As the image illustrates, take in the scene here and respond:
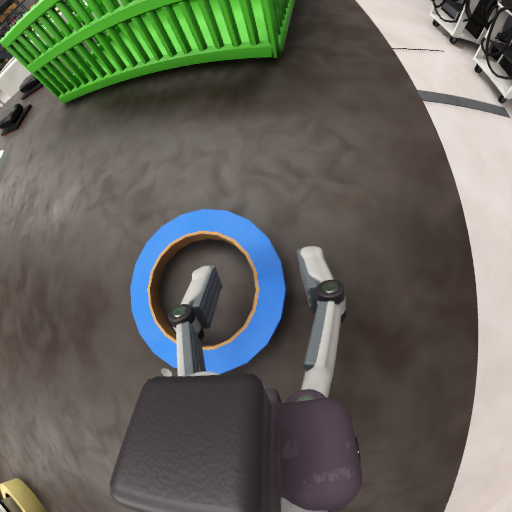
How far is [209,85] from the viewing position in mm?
223

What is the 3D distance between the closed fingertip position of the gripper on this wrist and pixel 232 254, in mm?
51

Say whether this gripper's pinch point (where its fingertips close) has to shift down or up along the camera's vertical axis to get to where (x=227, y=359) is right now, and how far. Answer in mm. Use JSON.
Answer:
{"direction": "down", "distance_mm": 50}

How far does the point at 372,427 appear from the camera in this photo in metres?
0.130

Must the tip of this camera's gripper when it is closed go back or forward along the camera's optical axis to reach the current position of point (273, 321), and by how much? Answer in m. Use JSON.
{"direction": "forward", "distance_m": 0.019}

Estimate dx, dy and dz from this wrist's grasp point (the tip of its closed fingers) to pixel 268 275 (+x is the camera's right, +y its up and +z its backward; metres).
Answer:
(0.007, 0.002, -0.026)

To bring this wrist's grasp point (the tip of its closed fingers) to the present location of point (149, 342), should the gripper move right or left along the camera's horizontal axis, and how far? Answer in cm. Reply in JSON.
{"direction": "left", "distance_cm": 7.5}

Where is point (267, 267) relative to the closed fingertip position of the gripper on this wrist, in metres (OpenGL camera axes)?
(0.006, 0.007, -0.027)

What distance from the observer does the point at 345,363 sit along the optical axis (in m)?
0.145

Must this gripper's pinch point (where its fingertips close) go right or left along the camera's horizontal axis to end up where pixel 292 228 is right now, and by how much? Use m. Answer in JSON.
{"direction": "right", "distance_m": 0.024}

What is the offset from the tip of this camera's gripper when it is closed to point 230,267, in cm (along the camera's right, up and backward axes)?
(-1.8, 0.6, -4.4)

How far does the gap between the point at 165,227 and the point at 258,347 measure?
10.6cm

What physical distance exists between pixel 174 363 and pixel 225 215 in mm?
106

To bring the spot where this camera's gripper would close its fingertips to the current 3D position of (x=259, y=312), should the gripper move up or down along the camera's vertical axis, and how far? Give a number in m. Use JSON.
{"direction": "down", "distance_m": 0.020}

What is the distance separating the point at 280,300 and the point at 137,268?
0.347 ft

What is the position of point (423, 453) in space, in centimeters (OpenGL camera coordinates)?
(12.2, -14.4, -11.6)

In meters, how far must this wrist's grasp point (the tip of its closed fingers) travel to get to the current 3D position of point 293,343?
0.054

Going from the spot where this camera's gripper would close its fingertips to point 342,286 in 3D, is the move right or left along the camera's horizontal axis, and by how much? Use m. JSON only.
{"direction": "right", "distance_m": 0.034}

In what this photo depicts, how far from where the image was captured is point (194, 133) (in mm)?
208

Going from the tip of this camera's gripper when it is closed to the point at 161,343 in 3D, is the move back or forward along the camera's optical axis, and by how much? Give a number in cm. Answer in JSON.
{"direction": "forward", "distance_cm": 2.8}
